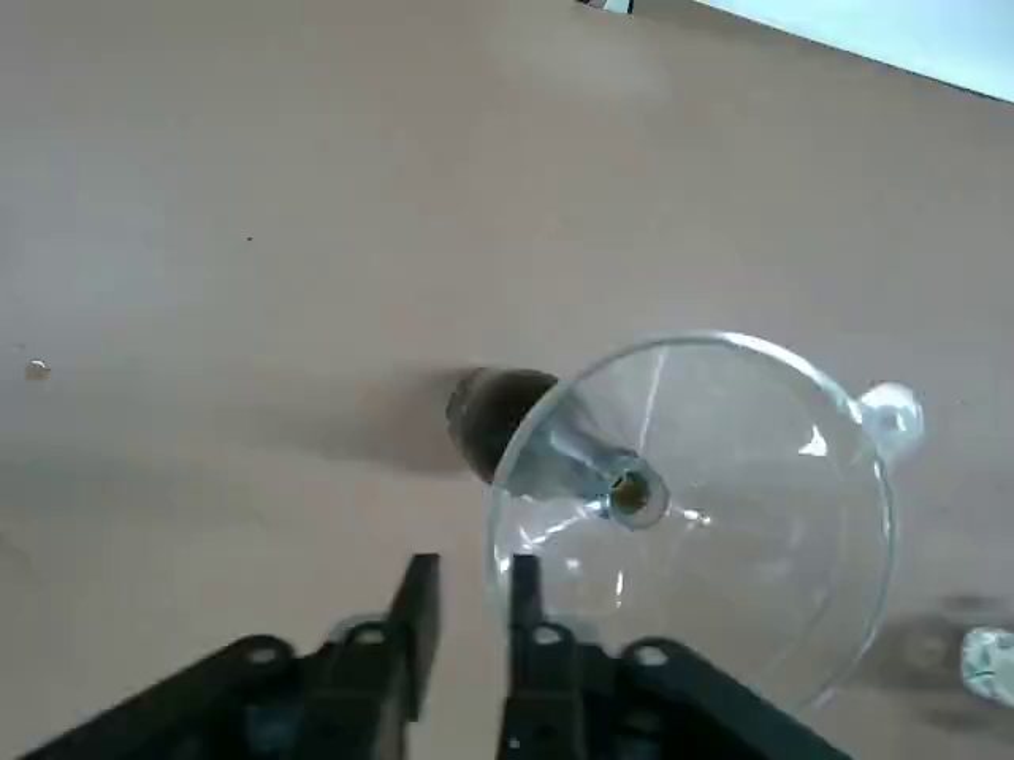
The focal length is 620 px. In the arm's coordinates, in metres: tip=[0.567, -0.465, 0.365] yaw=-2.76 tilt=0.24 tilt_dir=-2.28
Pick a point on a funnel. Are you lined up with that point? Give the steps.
Funnel: at (699, 509)
Spot straight below the gripper: (414, 442)
Offset right in the image ≈ 0.102 m
Offset up in the image ≈ 0.000 m
Image right, in the arm's axes = (cos(yaw), sin(yaw)) = (cos(-2.76), sin(-2.76)) = (-0.928, -0.372)
Image up, in the arm's axes = (-sin(yaw), cos(yaw)) = (0.372, -0.928)
Move = offset right × image right + offset up × image up = 0.102 × (-0.928, -0.372) + 0.000 × (0.372, -0.928) = (-0.095, -0.038) m
New position = tip + move = (0.567, -0.465) + (-0.095, -0.038) = (0.472, -0.503) m
Distance to move = √((-0.095)² + (-0.038)²) = 0.102 m
Lined up (within 0.02 m)? 0.102 ≥ 0.02, so no
